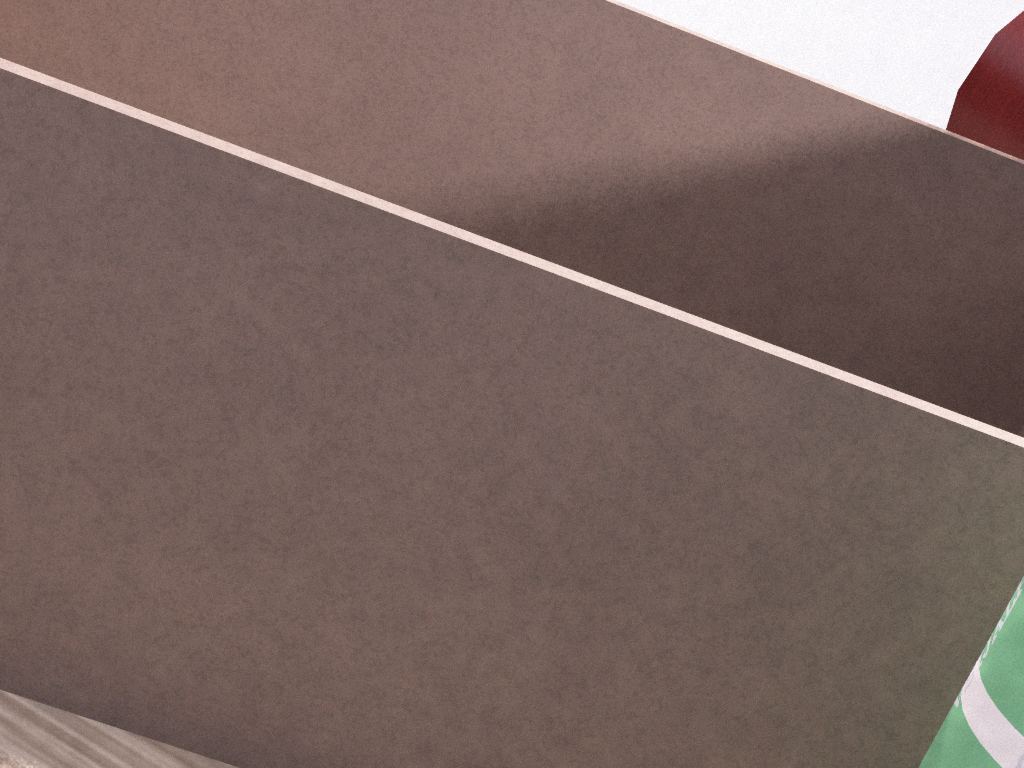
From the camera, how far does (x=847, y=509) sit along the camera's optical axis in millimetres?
403

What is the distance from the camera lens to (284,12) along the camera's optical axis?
623mm

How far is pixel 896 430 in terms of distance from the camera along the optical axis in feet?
1.30

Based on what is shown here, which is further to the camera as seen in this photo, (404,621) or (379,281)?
(404,621)

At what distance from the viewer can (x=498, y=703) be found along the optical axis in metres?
0.42

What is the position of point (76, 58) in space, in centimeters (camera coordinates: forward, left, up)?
(62.8, 12.8, 9.6)

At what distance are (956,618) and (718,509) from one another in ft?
0.17

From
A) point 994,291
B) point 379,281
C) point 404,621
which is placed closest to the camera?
point 379,281

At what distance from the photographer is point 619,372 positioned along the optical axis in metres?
0.39

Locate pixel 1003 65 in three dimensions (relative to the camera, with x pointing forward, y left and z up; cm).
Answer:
(72.6, -16.7, 10.8)

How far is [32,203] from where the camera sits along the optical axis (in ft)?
1.24

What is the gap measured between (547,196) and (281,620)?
26.1cm

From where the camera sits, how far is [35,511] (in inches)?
15.83

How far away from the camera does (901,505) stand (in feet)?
1.32

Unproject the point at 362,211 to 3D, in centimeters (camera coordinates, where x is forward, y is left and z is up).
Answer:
(37.9, 2.7, 3.1)

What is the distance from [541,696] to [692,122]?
263 millimetres

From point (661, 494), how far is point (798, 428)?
0.03 m

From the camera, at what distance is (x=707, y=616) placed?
41.2 cm

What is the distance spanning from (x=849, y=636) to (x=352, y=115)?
28.0 cm

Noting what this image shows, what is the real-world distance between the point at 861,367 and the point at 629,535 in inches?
10.97

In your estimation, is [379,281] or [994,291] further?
[994,291]

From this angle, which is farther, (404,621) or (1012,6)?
(1012,6)

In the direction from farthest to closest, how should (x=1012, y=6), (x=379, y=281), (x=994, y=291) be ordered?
(x=1012, y=6), (x=994, y=291), (x=379, y=281)
